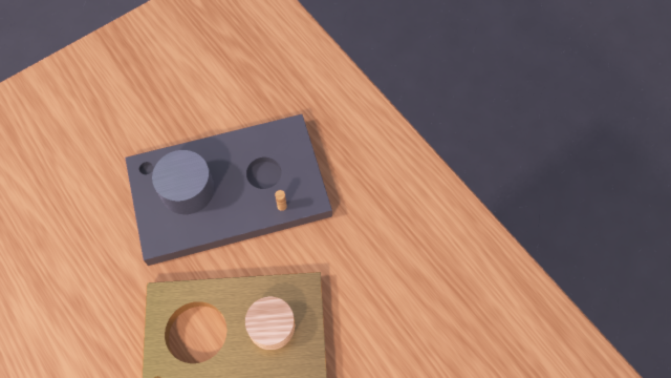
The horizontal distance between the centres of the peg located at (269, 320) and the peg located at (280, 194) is 9 cm.
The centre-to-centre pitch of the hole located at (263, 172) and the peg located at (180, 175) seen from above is 6 cm.
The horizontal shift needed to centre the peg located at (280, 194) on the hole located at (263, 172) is 3 cm.
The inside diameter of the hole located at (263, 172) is 3 cm.
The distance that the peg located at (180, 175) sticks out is 3 cm.
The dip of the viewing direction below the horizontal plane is 66 deg.
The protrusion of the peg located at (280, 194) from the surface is 2 cm.
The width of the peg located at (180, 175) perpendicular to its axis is 4 cm.
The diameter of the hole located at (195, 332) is 4 cm.
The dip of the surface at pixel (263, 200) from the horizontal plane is 0 deg.
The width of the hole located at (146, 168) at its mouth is 1 cm.
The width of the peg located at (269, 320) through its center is 3 cm.
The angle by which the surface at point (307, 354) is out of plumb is 90 deg.
